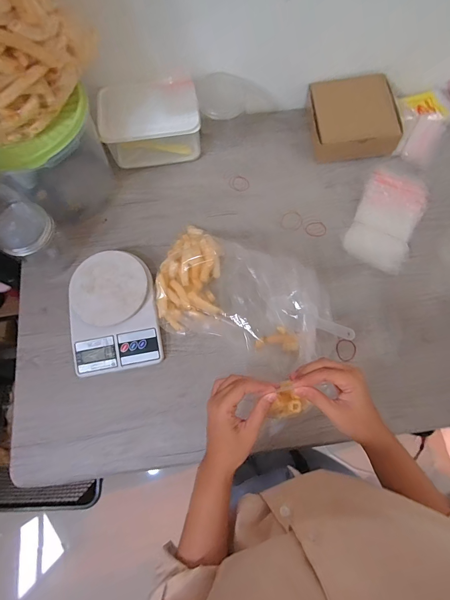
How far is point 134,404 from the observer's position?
527 mm

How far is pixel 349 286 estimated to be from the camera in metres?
0.567

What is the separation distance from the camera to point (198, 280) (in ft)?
1.797

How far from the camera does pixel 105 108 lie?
0.571 metres

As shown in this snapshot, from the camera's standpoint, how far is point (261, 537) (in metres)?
0.319

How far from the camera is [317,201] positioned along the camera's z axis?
0.612 metres

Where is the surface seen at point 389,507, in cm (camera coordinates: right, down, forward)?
(15.7, 19.8, 28.9)

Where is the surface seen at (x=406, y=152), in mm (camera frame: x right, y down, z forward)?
(385, -313, 640)

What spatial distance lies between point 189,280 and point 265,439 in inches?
11.92

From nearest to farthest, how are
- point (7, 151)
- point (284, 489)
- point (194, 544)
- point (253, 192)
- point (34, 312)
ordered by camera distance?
point (194, 544) < point (284, 489) < point (7, 151) < point (34, 312) < point (253, 192)

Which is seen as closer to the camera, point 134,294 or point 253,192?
point 134,294

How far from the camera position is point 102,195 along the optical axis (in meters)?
0.620

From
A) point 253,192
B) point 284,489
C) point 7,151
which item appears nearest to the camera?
point 284,489

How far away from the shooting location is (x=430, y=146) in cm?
62.0

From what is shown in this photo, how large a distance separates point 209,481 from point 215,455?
2.9 centimetres

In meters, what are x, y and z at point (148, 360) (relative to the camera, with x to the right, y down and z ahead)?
(-0.133, 0.105, 0.525)

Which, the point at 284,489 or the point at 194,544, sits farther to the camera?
the point at 284,489

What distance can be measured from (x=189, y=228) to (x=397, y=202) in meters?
0.406

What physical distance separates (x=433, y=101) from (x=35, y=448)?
1.050m

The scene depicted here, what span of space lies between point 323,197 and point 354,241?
112 mm

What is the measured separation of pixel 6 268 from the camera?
600 millimetres

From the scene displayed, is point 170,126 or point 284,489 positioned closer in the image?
point 284,489

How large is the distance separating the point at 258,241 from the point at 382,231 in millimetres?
239
